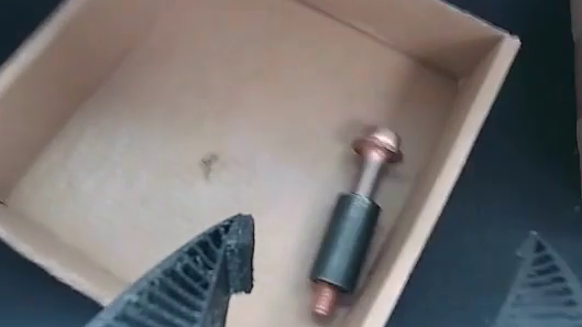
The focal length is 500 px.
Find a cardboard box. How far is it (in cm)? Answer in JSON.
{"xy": [194, 77], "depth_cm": 22.3}
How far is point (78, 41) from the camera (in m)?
0.20
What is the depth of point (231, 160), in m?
0.21
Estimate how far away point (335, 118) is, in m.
0.21
